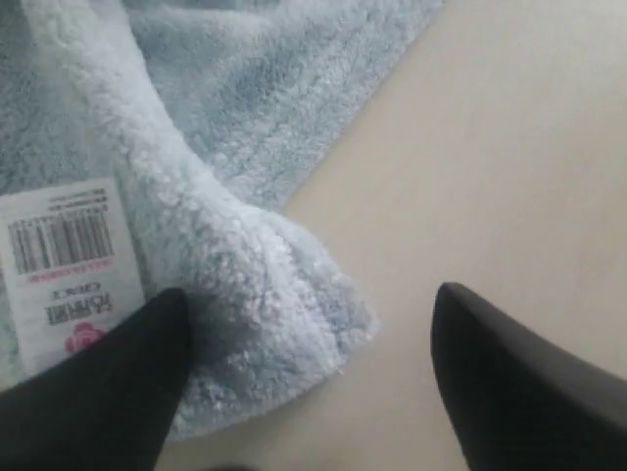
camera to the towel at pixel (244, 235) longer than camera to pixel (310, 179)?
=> nope
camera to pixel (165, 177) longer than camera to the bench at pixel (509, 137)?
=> nope
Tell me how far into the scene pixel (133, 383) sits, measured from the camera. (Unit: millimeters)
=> Pixel (133, 383) is at a depth of 83 mm.
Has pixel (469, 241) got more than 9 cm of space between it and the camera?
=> yep
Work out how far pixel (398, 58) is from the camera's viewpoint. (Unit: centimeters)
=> The camera is separated from pixel (398, 58) by 16.3 cm.
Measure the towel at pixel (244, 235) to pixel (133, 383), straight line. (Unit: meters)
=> From the towel at pixel (244, 235) to pixel (133, 383) it is 0.044 m.
